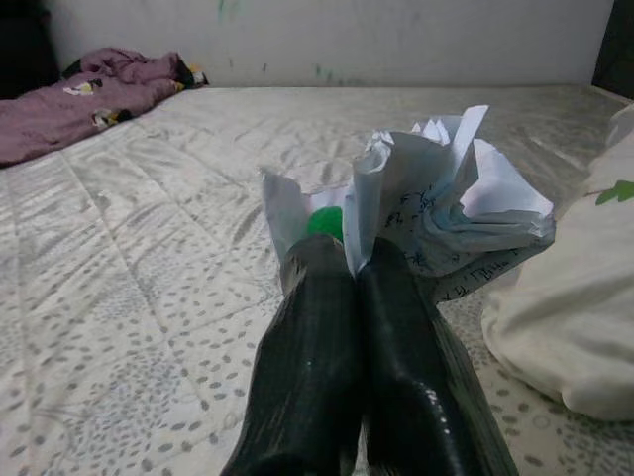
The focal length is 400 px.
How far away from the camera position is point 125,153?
2.539 feet

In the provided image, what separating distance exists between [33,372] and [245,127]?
0.70 m

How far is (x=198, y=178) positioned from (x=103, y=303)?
31.2 cm

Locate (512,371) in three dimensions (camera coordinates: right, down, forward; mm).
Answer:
(132, 91, 272)

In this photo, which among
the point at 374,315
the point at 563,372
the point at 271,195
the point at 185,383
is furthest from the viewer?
the point at 185,383

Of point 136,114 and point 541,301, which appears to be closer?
point 541,301

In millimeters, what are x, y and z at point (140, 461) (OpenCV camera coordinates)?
(-103, 132, 235)

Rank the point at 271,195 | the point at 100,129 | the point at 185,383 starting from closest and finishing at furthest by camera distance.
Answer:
the point at 271,195, the point at 185,383, the point at 100,129

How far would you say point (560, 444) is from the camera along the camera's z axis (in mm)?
236

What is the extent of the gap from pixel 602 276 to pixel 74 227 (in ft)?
1.79

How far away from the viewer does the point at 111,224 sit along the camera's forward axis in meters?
0.51

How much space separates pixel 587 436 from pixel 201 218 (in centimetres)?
43.7

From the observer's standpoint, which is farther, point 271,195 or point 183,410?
point 183,410

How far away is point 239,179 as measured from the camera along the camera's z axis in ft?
2.08

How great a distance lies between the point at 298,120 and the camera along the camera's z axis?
94.1 cm

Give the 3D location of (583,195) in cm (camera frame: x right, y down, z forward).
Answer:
(20.7, -3.1, 31.0)

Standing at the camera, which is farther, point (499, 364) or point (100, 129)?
point (100, 129)

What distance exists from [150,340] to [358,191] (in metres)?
0.29

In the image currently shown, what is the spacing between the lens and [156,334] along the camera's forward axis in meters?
0.33

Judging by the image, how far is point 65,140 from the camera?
0.85m

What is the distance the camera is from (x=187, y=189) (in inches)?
23.75

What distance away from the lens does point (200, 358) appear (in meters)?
0.30

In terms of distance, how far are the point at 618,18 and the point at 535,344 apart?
1.22 metres
